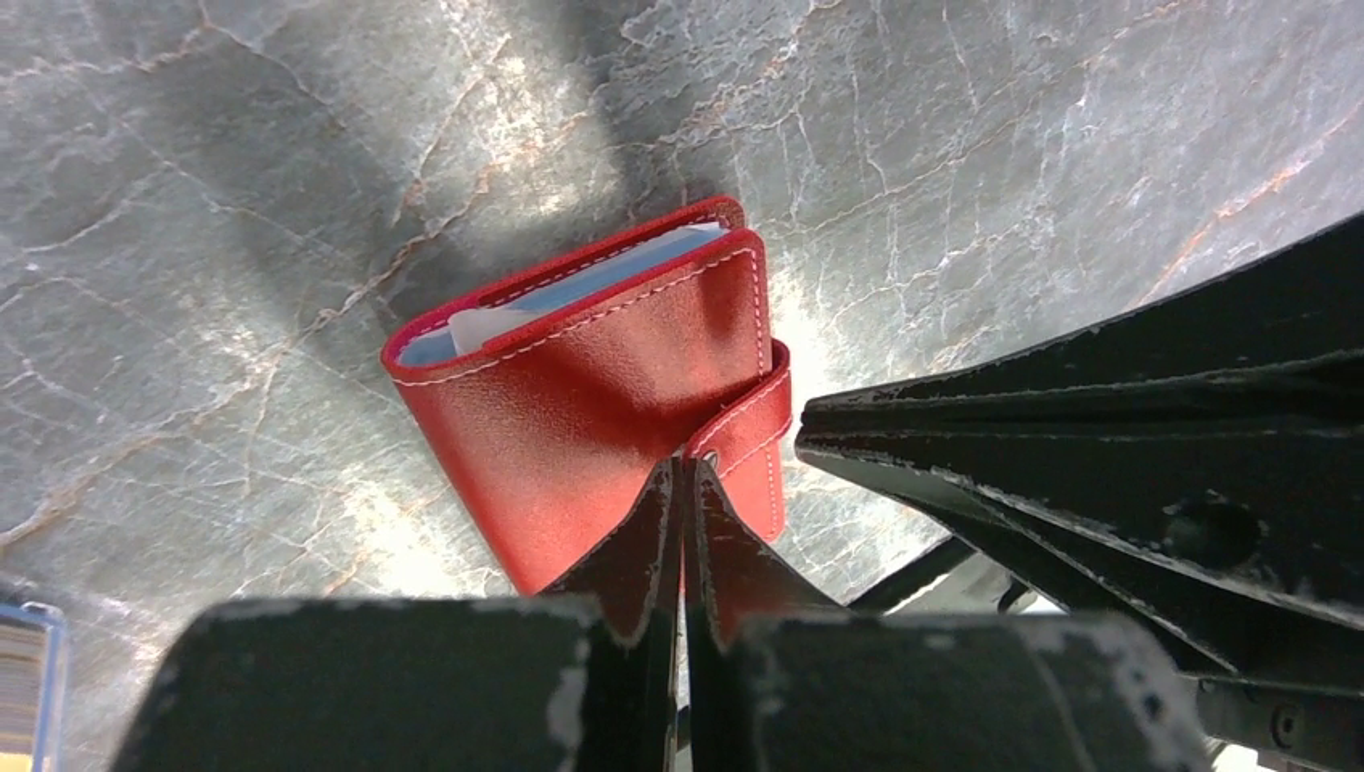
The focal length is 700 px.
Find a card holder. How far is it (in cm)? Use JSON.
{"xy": [640, 377], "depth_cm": 13.6}
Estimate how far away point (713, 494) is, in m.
0.120
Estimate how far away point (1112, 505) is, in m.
0.088
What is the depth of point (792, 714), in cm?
3.1
